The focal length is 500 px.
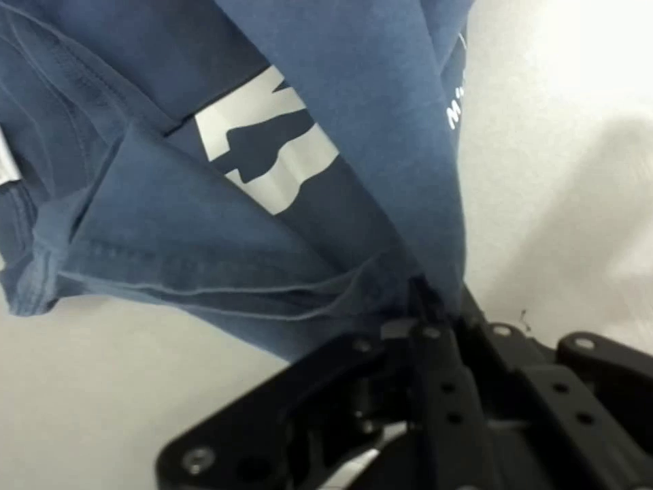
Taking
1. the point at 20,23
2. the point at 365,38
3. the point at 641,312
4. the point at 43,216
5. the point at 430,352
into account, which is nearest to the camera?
the point at 430,352

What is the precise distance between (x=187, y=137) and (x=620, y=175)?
253mm

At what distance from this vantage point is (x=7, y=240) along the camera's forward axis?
311mm

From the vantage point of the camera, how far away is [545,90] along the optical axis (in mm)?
276

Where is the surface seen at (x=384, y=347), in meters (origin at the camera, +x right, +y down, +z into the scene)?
(0.015, 0.026, 0.127)

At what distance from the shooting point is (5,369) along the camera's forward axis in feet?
1.168

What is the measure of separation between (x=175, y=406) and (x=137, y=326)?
0.069m

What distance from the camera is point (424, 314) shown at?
0.139m

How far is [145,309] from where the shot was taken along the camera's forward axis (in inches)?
13.24

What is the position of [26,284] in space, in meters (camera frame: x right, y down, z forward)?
(-0.183, 0.024, 0.311)

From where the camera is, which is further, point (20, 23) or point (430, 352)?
point (20, 23)

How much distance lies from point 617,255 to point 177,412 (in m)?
0.320

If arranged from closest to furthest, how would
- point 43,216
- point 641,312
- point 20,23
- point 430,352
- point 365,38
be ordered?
point 430,352, point 365,38, point 20,23, point 43,216, point 641,312

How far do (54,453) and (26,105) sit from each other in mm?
259

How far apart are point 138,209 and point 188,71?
0.080 metres

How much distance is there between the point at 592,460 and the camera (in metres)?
0.075

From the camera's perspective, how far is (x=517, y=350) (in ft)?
0.386

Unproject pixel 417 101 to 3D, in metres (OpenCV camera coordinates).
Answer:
(0.029, -0.045, 0.156)

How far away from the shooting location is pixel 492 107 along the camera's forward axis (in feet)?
0.920

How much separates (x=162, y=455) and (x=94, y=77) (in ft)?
0.787

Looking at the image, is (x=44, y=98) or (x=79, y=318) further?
(x=79, y=318)

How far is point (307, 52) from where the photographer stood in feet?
0.511

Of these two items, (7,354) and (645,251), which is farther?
(7,354)
